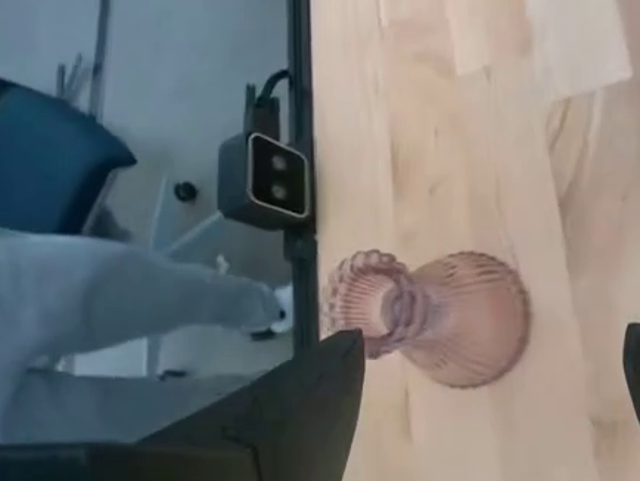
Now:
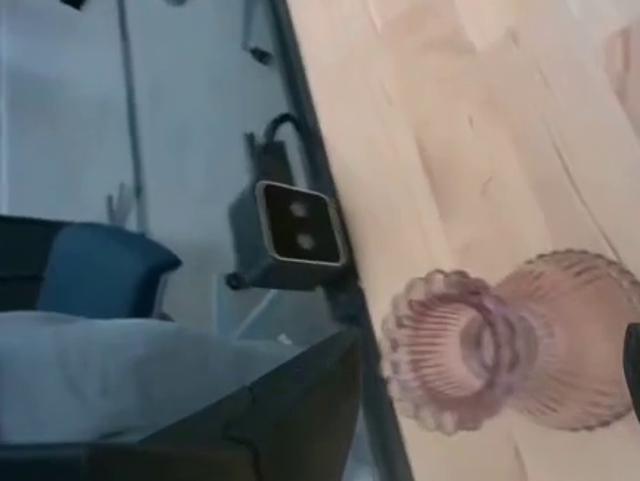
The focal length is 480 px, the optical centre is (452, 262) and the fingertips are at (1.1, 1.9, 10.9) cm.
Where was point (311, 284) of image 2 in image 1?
[274, 226]
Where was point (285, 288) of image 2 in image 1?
[249, 223]
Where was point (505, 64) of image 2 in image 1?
[475, 94]
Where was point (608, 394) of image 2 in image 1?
[482, 365]
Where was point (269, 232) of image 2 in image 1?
[251, 177]
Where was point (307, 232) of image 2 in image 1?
[282, 183]
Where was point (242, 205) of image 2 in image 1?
[233, 148]
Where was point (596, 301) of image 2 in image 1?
[488, 296]
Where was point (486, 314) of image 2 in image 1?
[400, 287]
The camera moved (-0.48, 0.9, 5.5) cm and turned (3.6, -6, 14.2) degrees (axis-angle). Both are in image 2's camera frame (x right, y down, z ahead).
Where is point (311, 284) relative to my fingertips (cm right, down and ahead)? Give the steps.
In image 1: (274, 226)
Lens distortion: small
With the camera's turn undone = (274, 226) rotated by (-3.6, 6, -14.2) degrees = (329, 294)
Parallax in x = 329 − 311 = 18 px
Pixels from centre = 329 − 452 = -123 px
Depth = (focal length × move right − pixels from centre × move ahead) / parallax = (480 × (-0.48) − (-123) × 5.5) / 18 = (-230.4 − (-676.5)) / 18 = 446.1 / 18 = 24.8 cm
Right of the camera = (x − centre x) × depth / focal length = (311 − 452) × 24.8 / 480 = -7.3 cm
Down from the camera = (y − centre y) × depth / focal length = (284 − 262) × 24.8 / 480 = 1.1 cm
From the fingertips = (right, down, depth) − fingertips = (-7.3, 1.1, 24.8) − (1.1, 1.9, 10.9) = (-8.4, -0.8, 13.9) cm
Would closing now pinch that exact spot? no
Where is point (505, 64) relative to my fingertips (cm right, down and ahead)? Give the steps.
In image 1: (475, 94)
Lens distortion: small
With the camera's turn undone = (475, 94) rotated by (-3.6, 6, -14.2) degrees = (486, 119)
Parallax in y = 119 − 64 = 55 px
Pixels from centre = 119 − 262 = -143 px
Depth = (focal length × move down − pixels from centre × move ahead) / parallax = (480 × 0.9 − (-143) × 5.5) / 55 = (432 − (-786.5)) / 55 = 1218.5 / 55 = 22.2 cm
Right of the camera = (x − centre x) × depth / focal length = (505 − 452) × 22.2 / 480 = 2.5 cm
Down from the camera = (y − centre y) × depth / focal length = (64 − 262) × 22.2 / 480 = -9.2 cm
From the fingertips = (right, down, depth) − fingertips = (2.5, -9.2, 22.2) − (1.1, 1.9, 10.9) = (1.4, -11.1, 11.3) cm
Would closing now pinch that exact spot? no
